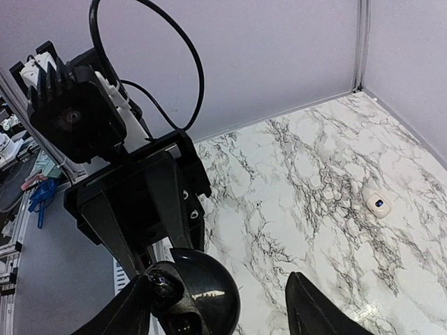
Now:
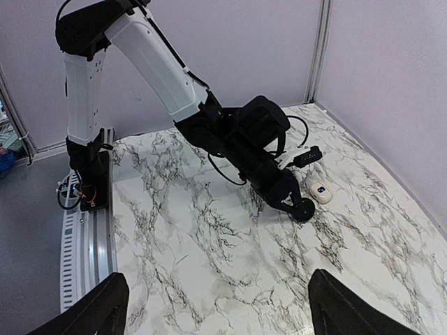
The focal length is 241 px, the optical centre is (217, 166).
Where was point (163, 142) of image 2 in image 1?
[207, 156]
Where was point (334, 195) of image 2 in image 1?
[392, 207]
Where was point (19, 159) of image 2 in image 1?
[61, 184]
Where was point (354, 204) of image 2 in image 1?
[413, 215]
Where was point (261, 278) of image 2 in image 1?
hidden
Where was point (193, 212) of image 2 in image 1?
[246, 238]
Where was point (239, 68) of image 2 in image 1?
[279, 62]
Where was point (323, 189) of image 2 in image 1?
[381, 202]
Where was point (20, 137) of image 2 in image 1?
[58, 165]
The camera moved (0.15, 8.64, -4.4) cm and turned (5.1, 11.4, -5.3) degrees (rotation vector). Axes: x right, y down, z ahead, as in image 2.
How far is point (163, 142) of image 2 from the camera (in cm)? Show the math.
Match in image 1: (207, 156)
Lens distortion: small
Corrected for the turn = (207, 156) rotated by (-5.1, -11.4, 5.3) degrees = (158, 174)
Disparity in y = 174 − 142 = 32 px
Pixels from centre = 174 − 166 = 8 px
Depth = (focal length × move down − pixels from centre × move ahead) / disparity = (241 × 8.64 − 8 × (-4.4)) / 32 = (2082.24 − (-35.2)) / 32 = 2117.44 / 32 = 66.2 cm
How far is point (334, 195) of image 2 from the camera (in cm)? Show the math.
Match in image 1: (392, 207)
Lens distortion: too large to triangulate
Depth ≈ 50.8 cm
